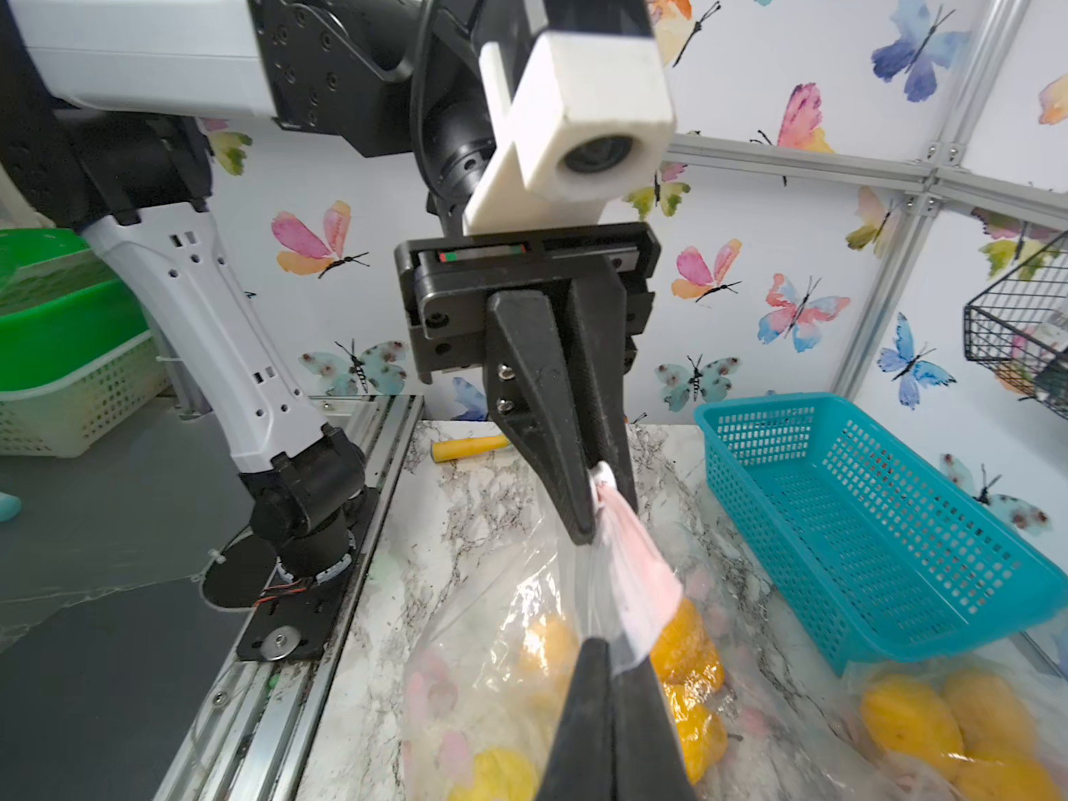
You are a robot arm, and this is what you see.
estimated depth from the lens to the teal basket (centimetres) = 56.0
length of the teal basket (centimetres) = 35.5
